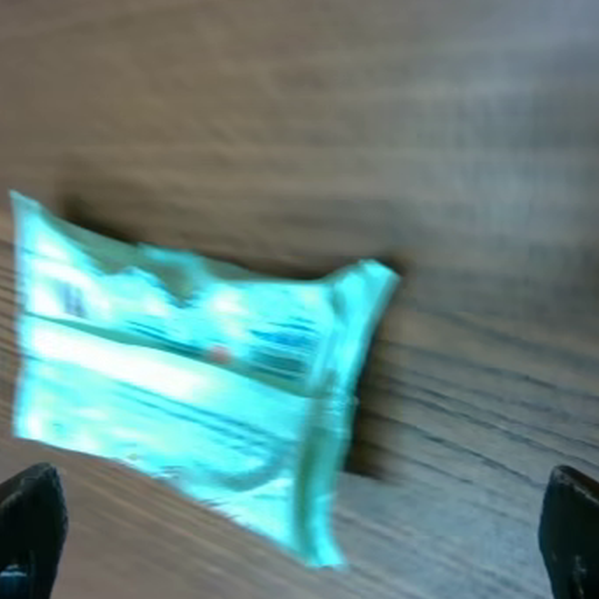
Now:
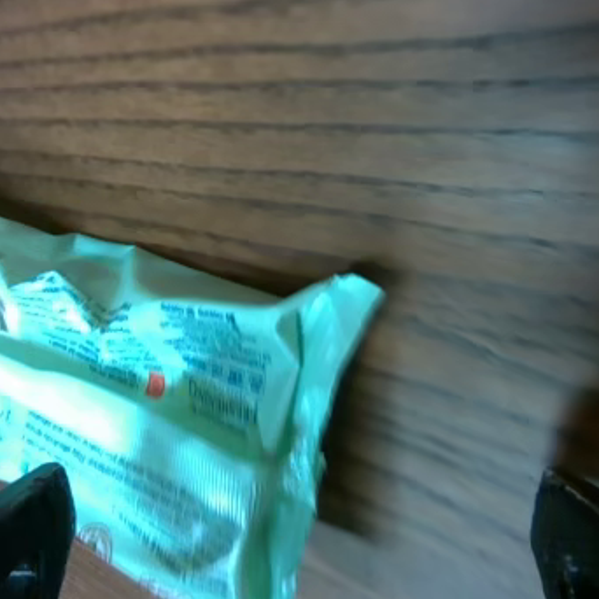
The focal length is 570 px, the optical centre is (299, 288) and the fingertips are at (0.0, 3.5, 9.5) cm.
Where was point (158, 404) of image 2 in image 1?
[224, 365]
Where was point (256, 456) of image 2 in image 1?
[306, 396]
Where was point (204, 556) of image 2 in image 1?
[265, 472]
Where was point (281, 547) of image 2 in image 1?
[320, 469]
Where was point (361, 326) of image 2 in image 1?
[383, 301]
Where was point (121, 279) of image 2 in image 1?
[190, 275]
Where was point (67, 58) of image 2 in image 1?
[145, 112]
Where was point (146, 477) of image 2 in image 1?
[215, 419]
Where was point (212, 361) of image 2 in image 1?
[266, 330]
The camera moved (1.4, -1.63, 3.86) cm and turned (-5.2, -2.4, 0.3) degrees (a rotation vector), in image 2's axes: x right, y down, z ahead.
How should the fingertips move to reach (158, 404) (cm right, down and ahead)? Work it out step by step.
In image 1: (224, 365)
Lens distortion: small
With the camera's turn undone = (224, 365) rotated by (5.2, 2.4, -0.3) degrees = (249, 313)
Shift in x = 249 − 158 = 91 px
Pixels from centre = 249 − 299 = -50 px
Depth = (focal length × move right − pixels from centre × move ahead) ÷ shift = (570 × 1.4 − (-50) × 3.86) ÷ 91 = (798 − (-193)) ÷ 91 = 991 ÷ 91 = 10.9 cm
Right of the camera = (x − centre x) × depth ÷ focal length = (158 − 299) × 10.9 ÷ 570 = -2.7 cm
Down from the camera = (y − centre y) × depth ÷ focal length = (404 − 288) × 10.9 ÷ 570 = 2.2 cm
From the fingertips = (right, down, depth) − fingertips = (-2.7, 2.2, 10.9) − (0.0, 3.5, 9.5) = (-2.7, -1.3, 1.4) cm
Between the fingers? no
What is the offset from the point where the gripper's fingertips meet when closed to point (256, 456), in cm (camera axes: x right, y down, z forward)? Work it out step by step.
In image 1: (306, 396)
Lens distortion: small
With the camera's turn undone = (306, 396) rotated by (5.2, 2.4, -0.3) degrees = (330, 343)
Shift in y = 343 − 456 = -113 px
Pixels from centre = 343 − 288 = 55 px
Depth = (focal length × move down − pixels from centre × move ahead) ÷ shift = (570 × (-1.63) − 55 × 3.86) ÷ (-113) = (-929.1 − 212.3) ÷ (-113) = -1141.4 ÷ (-113) = 10.1 cm
Right of the camera = (x − centre x) × depth ÷ focal length = (256 − 299) × 10.1 ÷ 570 = -0.8 cm
Down from the camera = (y − centre y) × depth ÷ focal length = (456 − 288) × 10.1 ÷ 570 = 3.0 cm
From the fingertips = (right, down, depth) − fingertips = (-0.8, 3.0, 10.1) − (0.0, 3.5, 9.5) = (-0.8, -0.5, 0.6) cm
Between the fingers? maybe
